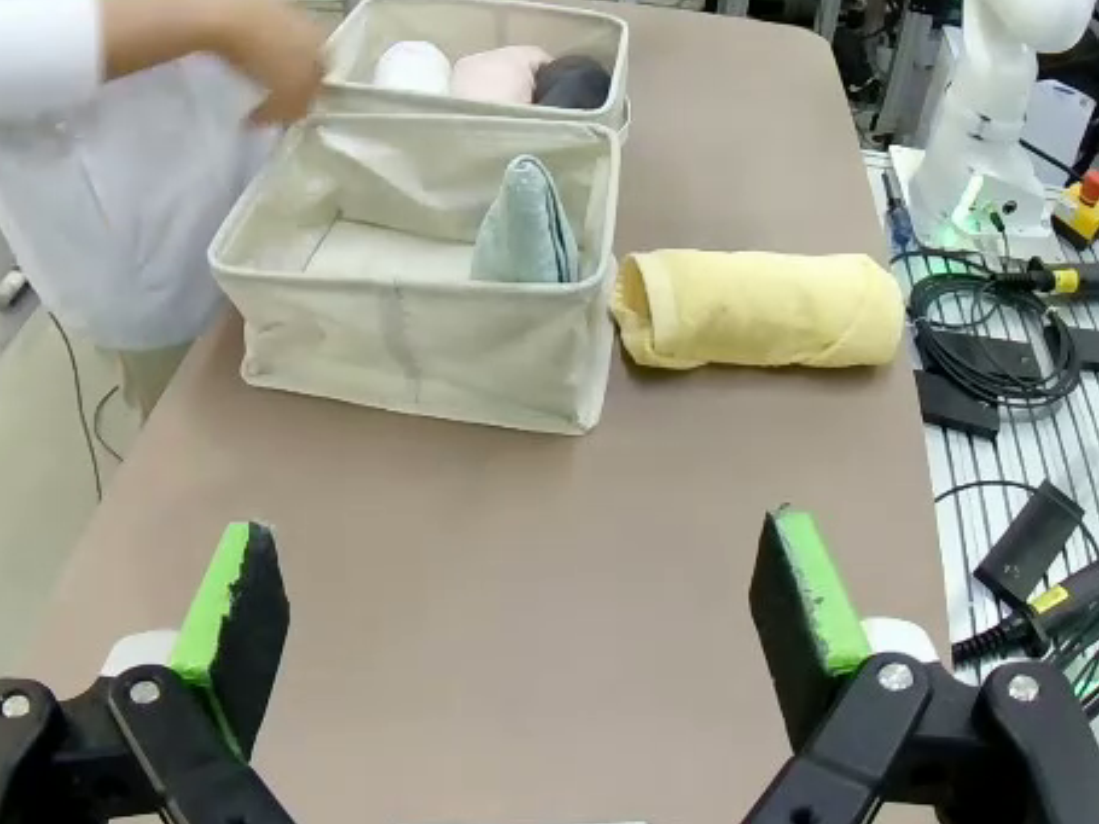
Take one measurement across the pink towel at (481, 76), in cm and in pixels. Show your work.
Actual size ≈ 8.6 cm
Opposite edges: (452, 76), (535, 76)
Size in pixels = 535 - 452 = 83 px
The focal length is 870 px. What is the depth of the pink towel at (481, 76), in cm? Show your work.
Depth = focal length · actual size / size in pixels = 870 · 8.6 / 83 = 90.1 cm
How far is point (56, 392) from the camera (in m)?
1.809
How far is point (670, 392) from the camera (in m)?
0.665
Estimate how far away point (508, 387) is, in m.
0.612
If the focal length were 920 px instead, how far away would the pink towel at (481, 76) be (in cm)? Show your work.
Depth = focal length · actual size / size in pixels = 920 · 8.6 / 83 = 95.3 cm
